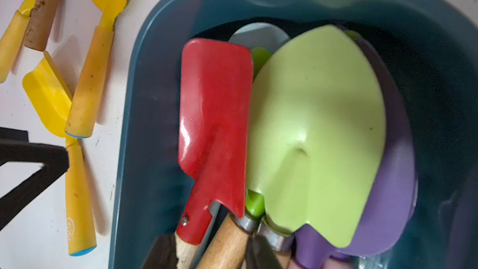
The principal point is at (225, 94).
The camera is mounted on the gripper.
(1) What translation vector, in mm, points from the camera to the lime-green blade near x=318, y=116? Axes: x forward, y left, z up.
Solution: 131, -48, -10
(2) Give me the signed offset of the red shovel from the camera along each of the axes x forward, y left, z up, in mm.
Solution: 159, 0, 11
